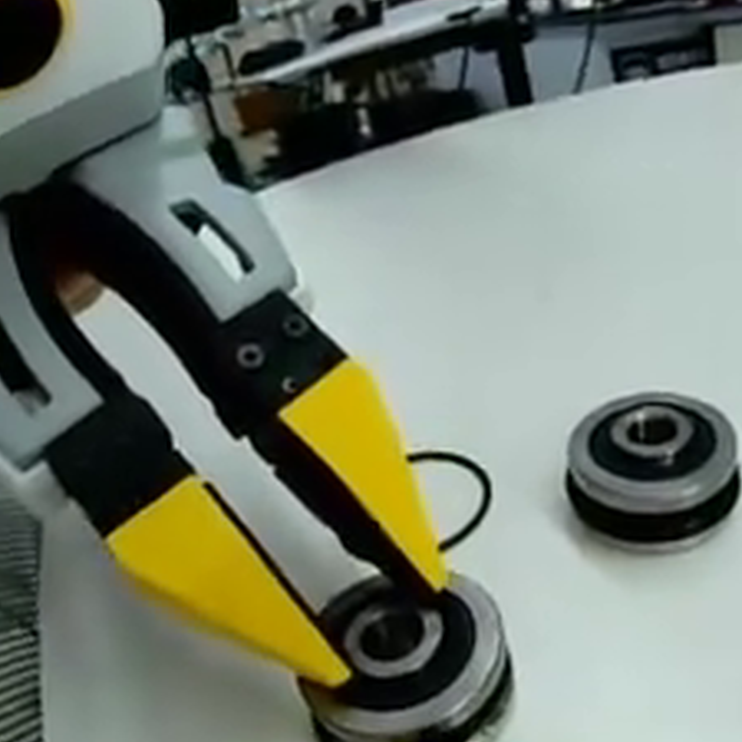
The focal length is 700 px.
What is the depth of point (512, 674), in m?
0.131
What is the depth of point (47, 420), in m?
0.117
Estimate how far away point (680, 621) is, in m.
0.139
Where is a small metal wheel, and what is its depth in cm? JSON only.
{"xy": [648, 460], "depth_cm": 15.6}
